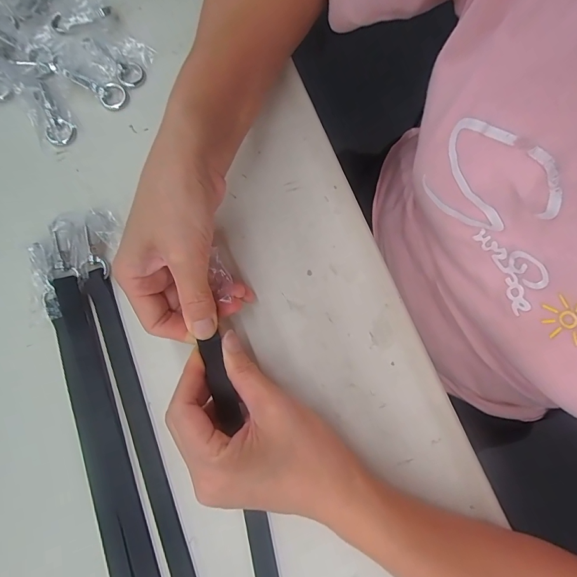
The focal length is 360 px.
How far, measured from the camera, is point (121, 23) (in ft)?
1.045

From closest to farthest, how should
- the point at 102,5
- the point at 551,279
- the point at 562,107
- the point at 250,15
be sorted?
the point at 562,107 → the point at 551,279 → the point at 250,15 → the point at 102,5

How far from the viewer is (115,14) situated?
32.0 cm

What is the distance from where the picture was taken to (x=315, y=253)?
0.290 metres

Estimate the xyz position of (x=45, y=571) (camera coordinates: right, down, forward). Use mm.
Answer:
(-301, 351, 449)

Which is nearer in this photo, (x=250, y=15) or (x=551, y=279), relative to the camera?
(x=551, y=279)

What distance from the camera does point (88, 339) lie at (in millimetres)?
282

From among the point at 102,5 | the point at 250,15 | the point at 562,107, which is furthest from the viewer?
the point at 102,5

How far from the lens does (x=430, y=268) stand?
34.1 cm

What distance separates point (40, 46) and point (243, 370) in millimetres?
326

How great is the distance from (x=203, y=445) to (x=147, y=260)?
0.114 meters

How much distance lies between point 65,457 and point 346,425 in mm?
454

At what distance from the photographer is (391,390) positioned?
0.271 meters

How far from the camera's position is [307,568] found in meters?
0.251

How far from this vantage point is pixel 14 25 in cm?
31.7

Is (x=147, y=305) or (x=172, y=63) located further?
(x=172, y=63)

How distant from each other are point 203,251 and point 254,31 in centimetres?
16.5

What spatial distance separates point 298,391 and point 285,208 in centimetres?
14.6

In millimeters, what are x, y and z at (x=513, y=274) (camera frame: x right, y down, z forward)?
(147, -9, 236)

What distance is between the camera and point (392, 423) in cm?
26.6

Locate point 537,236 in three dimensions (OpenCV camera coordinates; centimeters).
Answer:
(14.0, -2.9, 20.4)

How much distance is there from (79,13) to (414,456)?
1.502 ft

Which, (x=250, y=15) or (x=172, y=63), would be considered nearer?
(x=250, y=15)
